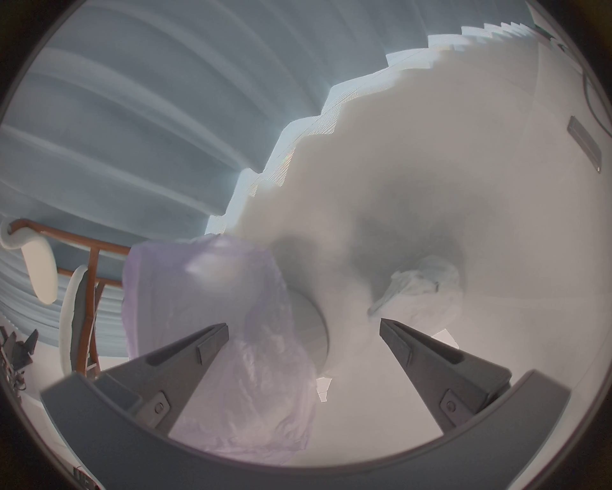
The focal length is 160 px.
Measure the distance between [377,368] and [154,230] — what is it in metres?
0.653

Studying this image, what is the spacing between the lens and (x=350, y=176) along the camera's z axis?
296 millimetres

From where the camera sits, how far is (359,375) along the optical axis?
19.7 cm

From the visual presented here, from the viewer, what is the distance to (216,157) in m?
0.408

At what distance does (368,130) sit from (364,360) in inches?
16.76

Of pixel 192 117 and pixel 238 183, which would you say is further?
pixel 238 183

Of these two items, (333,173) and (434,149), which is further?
(333,173)

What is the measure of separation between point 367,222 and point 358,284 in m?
0.099

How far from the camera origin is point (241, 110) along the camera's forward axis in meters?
0.321

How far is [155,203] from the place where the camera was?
393 millimetres

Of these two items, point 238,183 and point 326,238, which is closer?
point 326,238

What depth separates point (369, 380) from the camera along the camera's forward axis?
0.186 m

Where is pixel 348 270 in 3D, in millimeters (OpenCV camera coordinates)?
(68, 39, 254)

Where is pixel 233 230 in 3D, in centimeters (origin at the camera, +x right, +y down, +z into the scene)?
(-21.9, -4.6, 48.0)

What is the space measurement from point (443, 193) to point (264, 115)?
45.8 cm

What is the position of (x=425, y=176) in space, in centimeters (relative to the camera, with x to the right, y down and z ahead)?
(18.9, -10.9, 21.5)

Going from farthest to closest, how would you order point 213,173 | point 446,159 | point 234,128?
1. point 213,173
2. point 234,128
3. point 446,159

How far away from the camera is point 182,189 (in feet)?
1.168

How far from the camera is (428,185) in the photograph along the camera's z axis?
210 millimetres

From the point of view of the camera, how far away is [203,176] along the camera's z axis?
399 mm

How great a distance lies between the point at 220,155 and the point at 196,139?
79 millimetres

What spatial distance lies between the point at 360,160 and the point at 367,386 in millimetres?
384

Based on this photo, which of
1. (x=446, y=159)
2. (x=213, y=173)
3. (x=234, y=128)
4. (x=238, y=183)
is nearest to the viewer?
(x=446, y=159)
